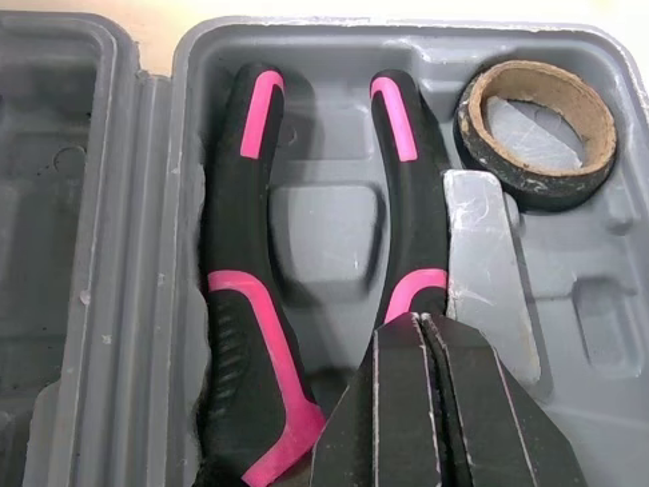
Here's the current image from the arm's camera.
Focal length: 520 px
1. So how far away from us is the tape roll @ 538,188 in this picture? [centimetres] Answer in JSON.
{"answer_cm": 12.4}
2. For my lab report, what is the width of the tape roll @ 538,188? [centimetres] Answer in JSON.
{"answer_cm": 4.1}
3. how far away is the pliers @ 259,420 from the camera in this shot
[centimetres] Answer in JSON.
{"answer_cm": 9.0}
